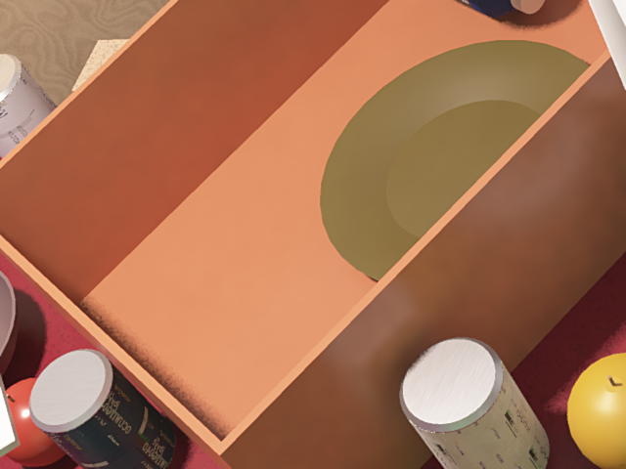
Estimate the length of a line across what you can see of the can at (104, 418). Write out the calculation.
Real size: about 7.2 cm
Opposite edges: (69, 455), (135, 388)
Size in pixels = sqrt((135 - 69)^2 + (455 - 388)^2) = 94 px
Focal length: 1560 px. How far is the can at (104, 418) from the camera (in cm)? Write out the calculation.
Distance from the camera = focal length * real size / size in pixels = 1560 * 7.2 / 94 = 119.5 cm
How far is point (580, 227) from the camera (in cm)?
114.1
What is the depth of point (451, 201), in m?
1.284
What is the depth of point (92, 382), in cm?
118.7
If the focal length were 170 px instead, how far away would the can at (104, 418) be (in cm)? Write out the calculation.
Distance from the camera = focal length * real size / size in pixels = 170 * 7.2 / 94 = 13.0 cm
